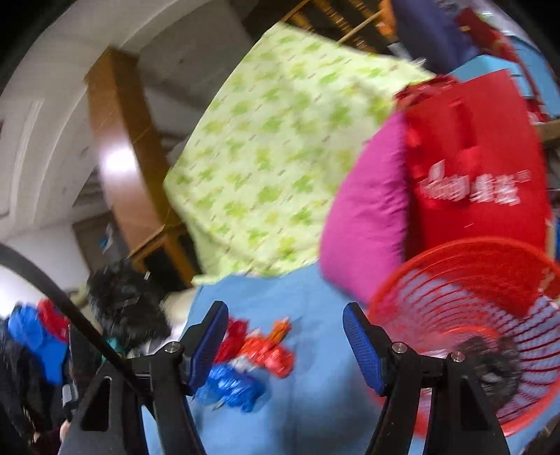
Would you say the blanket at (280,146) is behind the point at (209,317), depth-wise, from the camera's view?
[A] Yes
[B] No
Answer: A
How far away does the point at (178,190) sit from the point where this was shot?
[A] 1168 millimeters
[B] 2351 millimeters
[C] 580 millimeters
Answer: A
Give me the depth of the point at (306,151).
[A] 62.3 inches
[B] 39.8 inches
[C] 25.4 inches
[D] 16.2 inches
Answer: B
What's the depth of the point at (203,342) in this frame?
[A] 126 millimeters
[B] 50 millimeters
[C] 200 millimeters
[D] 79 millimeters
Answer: D
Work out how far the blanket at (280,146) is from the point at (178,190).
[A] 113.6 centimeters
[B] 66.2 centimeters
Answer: B
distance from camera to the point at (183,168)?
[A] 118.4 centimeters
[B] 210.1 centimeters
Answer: A
